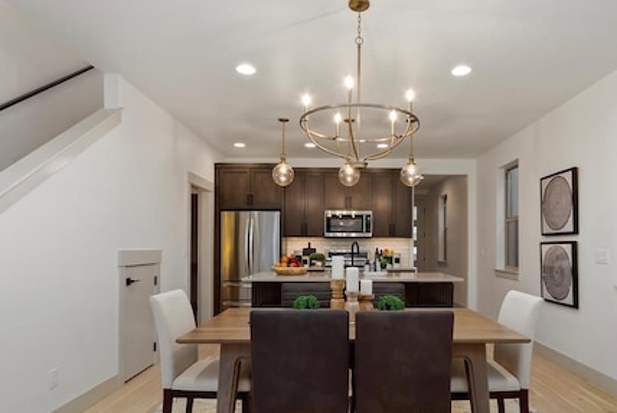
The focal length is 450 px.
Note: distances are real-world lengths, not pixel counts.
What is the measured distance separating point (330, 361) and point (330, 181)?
505 centimetres

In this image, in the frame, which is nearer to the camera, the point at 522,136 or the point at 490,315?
the point at 522,136

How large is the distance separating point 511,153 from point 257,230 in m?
3.60

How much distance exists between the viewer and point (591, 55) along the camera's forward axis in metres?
3.19

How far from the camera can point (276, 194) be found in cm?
688

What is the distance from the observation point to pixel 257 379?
202 cm

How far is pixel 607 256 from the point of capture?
344cm

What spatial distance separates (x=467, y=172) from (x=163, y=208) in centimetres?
467

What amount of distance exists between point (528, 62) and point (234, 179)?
451 centimetres

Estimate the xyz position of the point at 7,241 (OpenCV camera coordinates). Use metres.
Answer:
(-1.66, 0.21, 2.64)

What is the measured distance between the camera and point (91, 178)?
11.3 feet

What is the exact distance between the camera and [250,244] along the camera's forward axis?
6537mm

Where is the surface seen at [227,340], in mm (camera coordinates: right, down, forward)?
(-376, 627, 2099)

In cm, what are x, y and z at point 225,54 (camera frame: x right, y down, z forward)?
(-58, -107, 336)

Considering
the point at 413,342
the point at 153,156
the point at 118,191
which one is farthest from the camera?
the point at 153,156

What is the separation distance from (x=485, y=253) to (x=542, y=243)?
198cm

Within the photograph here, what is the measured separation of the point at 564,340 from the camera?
13.2 ft

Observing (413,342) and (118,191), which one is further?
(118,191)

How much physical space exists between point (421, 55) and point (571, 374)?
3.05 m

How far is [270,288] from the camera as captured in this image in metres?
4.76

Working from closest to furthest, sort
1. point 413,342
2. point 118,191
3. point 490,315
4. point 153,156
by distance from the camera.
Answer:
point 413,342
point 118,191
point 153,156
point 490,315

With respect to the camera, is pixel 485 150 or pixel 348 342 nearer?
pixel 348 342

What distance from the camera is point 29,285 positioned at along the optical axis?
2.78 metres
